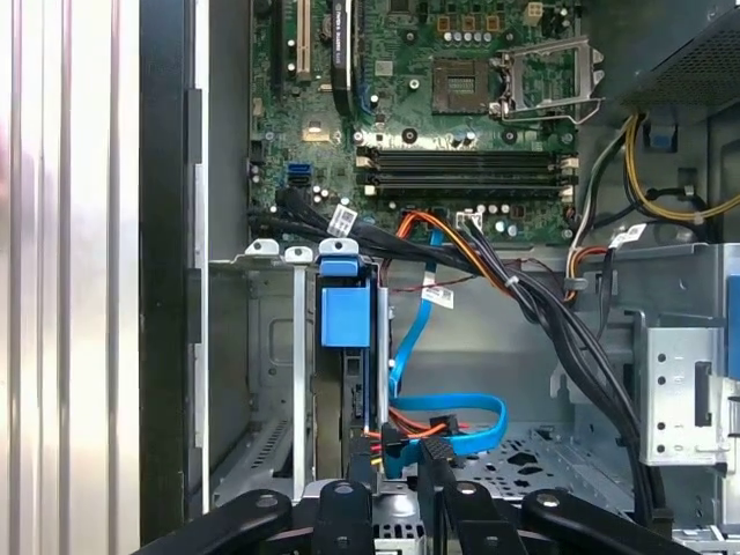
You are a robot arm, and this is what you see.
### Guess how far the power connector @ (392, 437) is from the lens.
15.6 cm

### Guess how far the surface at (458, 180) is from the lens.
33.5 cm

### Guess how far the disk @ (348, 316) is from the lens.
20.4 cm

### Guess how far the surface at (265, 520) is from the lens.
9.3 cm

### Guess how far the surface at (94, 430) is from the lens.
36.5 cm

